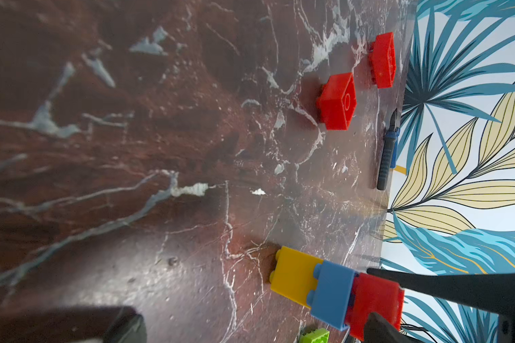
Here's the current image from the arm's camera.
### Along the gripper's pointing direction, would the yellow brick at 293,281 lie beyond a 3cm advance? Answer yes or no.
yes

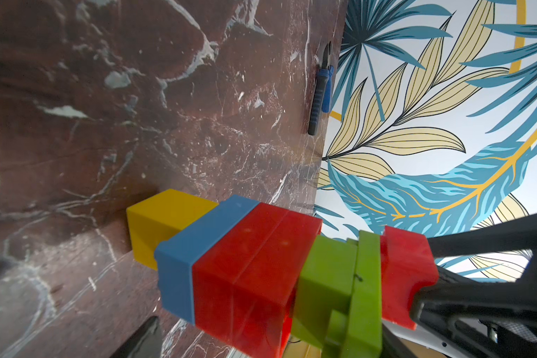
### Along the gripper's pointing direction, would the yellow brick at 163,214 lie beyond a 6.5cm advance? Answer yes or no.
no

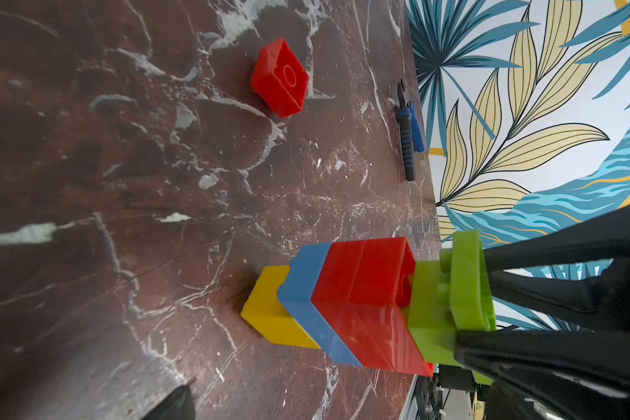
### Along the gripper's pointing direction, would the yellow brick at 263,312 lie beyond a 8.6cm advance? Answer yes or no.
no

